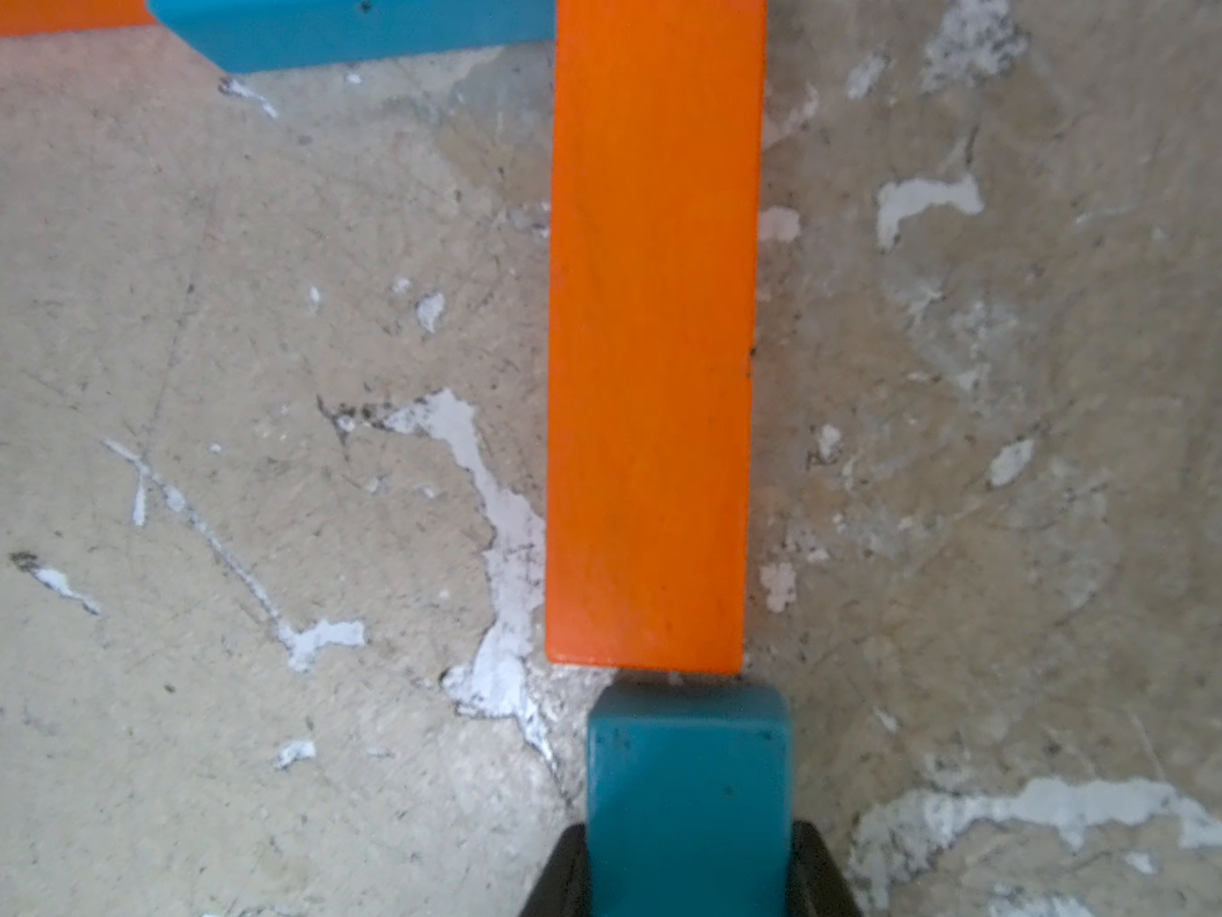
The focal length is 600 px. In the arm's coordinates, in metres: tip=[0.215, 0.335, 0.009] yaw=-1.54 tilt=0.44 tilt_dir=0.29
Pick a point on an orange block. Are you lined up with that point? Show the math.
Orange block: pixel (660, 56)
Where the gripper would land: (684, 859)
Gap right in the image: about -0.004 m
Gap up in the image: about 0.109 m
Image right, in the arm's axes = (cos(yaw), sin(yaw)) = (cos(-1.54), sin(-1.54)) = (0.031, -1.000)
Image up, in the arm's axes = (-sin(yaw), cos(yaw)) = (1.000, 0.031)
Move = gap right * image right + gap up * image up = -0.004 * (0.031, -1.000) + 0.109 * (1.000, 0.031) = (0.109, 0.007) m
Target = tip + move = (0.215, 0.335) + (0.109, 0.007) = (0.324, 0.342) m
Distance to move = sqrt(0.109^2 + 0.007^2) = 0.109 m
Lined up (within 0.02 m)? 0.109 >= 0.02, so no
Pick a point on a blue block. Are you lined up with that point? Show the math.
Blue block: pixel (689, 750)
Where the gripper would land: (684, 859)
Gap right in the image: about 0.002 m
Gap up in the image: about 0.021 m
Image right, in the arm's axes = (cos(yaw), sin(yaw)) = (cos(-1.54), sin(-1.54)) = (0.031, -1.000)
Image up, in the arm's axes = (-sin(yaw), cos(yaw)) = (1.000, 0.031)
Move = gap right * image right + gap up * image up = 0.002 * (0.031, -1.000) + 0.021 * (1.000, 0.031) = (0.021, -0.001) m
Target = tip + move = (0.215, 0.335) + (0.021, -0.001) = (0.236, 0.334) m
Distance to move = sqrt(0.021^2 + (-0.001)^2) = 0.021 m
Lined up (within 0.02 m)? 0.021 >= 0.02, so no
